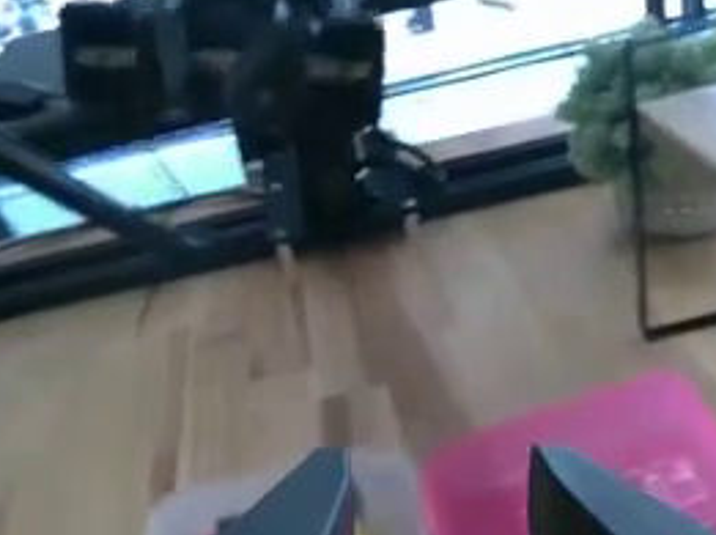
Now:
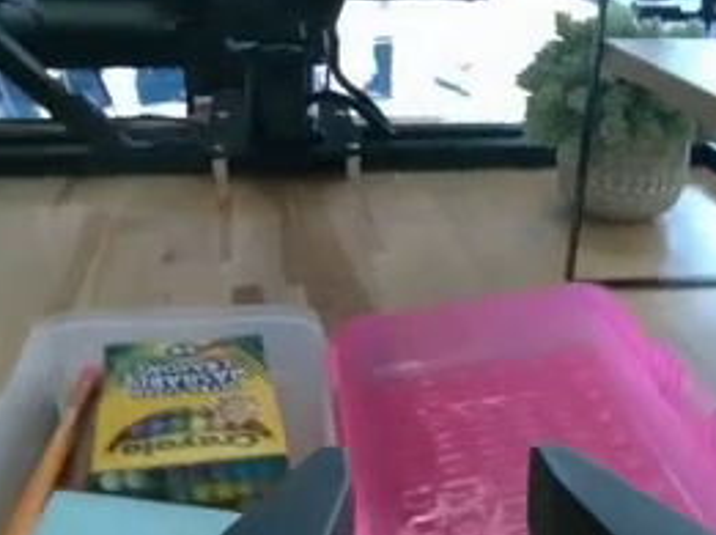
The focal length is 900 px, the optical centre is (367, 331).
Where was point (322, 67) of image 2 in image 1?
[365, 129]
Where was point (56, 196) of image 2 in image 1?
[138, 314]
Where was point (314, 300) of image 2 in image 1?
[399, 403]
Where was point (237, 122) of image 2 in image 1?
[290, 202]
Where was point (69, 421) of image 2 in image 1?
out of view
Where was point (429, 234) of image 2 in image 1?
[497, 292]
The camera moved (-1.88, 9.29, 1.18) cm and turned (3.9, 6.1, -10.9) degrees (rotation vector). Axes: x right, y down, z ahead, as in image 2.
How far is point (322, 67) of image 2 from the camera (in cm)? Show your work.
Match in image 1: (365, 129)
Lens distortion: small
Corrected for the turn = (365, 129) rotated by (-3.9, -6.1, 10.9) degrees = (302, 186)
Shift in y = 186 − 67 = 119 px
Pixels from centre = 186 − 331 = -145 px
Depth = (focal length × move down − pixels from centre × move ahead) / shift = (900 × 9.29 − (-145) × 1.18) / 119 = (8361 − (-171.1)) / 119 = 8532.1 / 119 = 71.7 cm
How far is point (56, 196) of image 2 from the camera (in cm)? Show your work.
Match in image 1: (138, 314)
Lens distortion: small
Corrected for the turn = (138, 314) rotated by (-3.9, -6.1, 10.9) degrees = (35, 322)
Shift in y = 322 − 196 = 126 px
Pixels from centre = 322 − 331 = -9 px
Depth = (focal length × move down − pixels from centre × move ahead) / shift = (900 × 9.29 − (-9) × 1.18) / 126 = (8361 − (-10.62)) / 126 = 8371.62 / 126 = 66.4 cm
